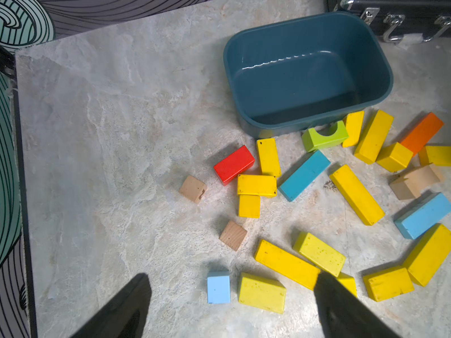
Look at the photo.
Of the plain wooden cube seen at <193, 189> and the yellow bar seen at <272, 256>, how many sit further left in the photo than the yellow bar: one or none?
one
If a sideways scanning beam hits the plain wooden cube seen at <193, 189> after the yellow bar, is it travelling toward the left or right?
left
